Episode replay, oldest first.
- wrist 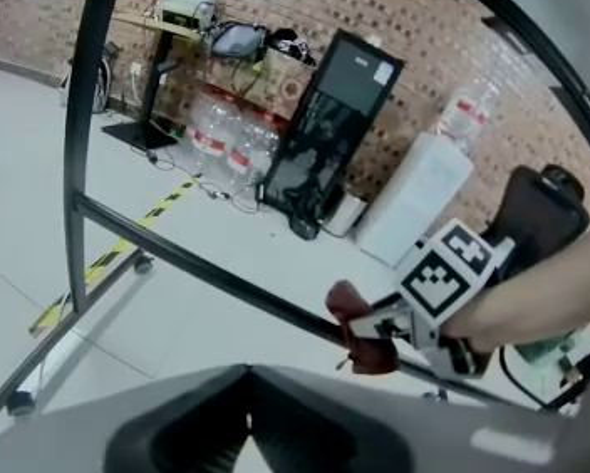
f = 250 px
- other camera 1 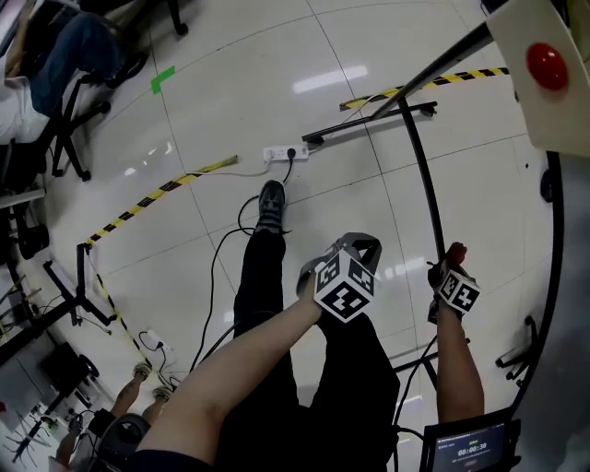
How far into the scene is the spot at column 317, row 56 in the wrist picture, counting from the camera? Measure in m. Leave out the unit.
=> 1.42
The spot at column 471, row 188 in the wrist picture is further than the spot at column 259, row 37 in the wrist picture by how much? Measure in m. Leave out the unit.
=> 0.71
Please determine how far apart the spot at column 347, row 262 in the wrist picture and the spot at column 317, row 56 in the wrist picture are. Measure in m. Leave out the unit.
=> 1.27
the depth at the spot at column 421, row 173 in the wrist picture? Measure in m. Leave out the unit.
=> 1.37
